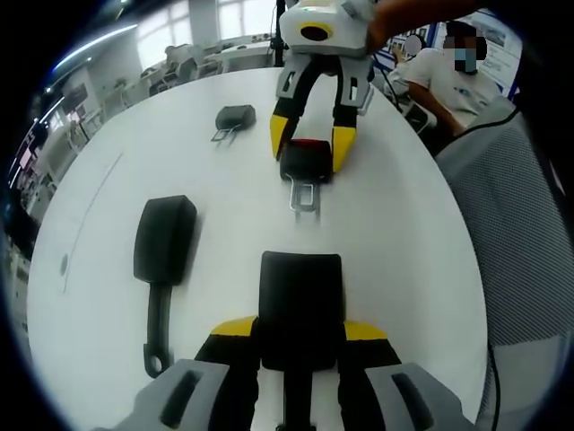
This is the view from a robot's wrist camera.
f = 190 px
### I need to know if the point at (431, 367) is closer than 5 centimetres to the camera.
No

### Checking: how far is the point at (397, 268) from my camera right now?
14.4 centimetres

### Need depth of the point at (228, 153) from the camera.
21.0 centimetres

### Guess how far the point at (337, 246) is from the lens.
15.3 centimetres

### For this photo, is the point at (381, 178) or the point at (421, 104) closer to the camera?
The point at (381, 178)

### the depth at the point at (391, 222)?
16.6 centimetres

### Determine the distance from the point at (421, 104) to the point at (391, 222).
92.3 centimetres

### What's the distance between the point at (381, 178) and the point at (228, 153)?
18.4 centimetres

